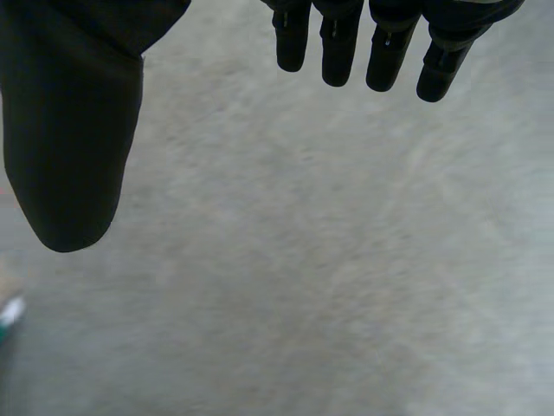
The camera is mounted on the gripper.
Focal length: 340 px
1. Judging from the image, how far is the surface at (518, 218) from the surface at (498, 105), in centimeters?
34.5 centimeters
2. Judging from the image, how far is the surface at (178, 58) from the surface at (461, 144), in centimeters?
71.8 centimeters
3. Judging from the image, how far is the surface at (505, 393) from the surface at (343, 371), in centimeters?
65.6 centimeters
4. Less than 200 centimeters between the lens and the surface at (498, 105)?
Yes
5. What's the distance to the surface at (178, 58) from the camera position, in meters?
0.628 meters
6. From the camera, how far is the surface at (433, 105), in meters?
0.830 meters
